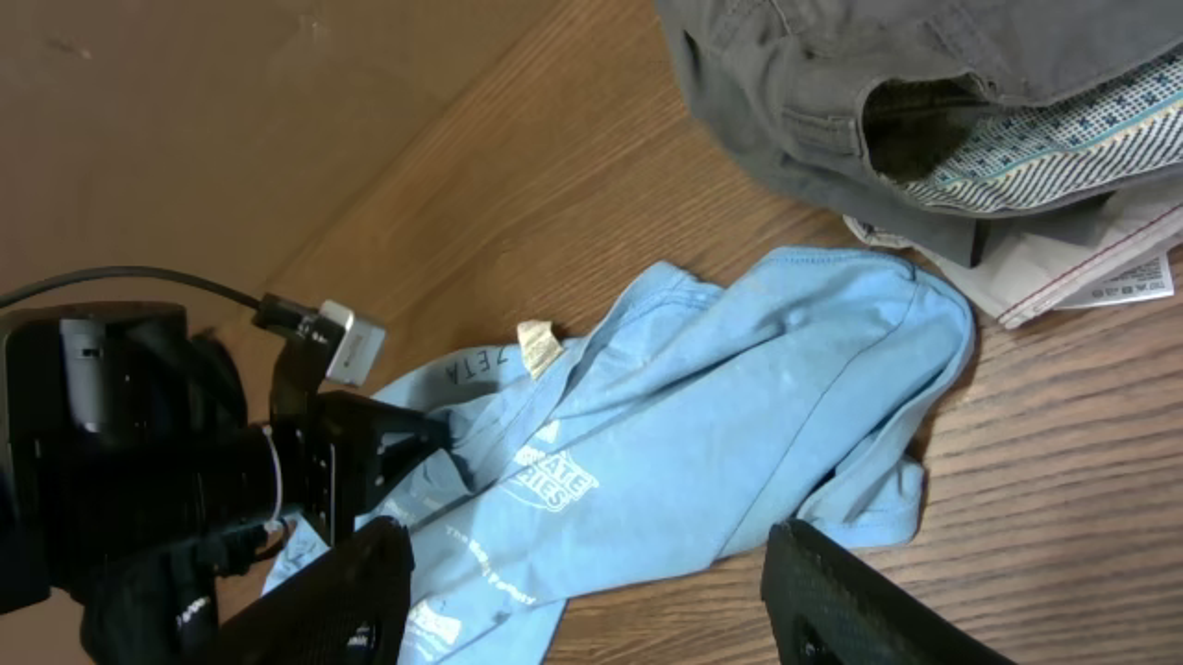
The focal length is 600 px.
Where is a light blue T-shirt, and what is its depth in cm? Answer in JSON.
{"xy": [716, 418], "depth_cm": 30.1}
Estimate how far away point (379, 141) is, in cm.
55.0
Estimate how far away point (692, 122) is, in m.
0.367
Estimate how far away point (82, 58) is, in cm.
40.2
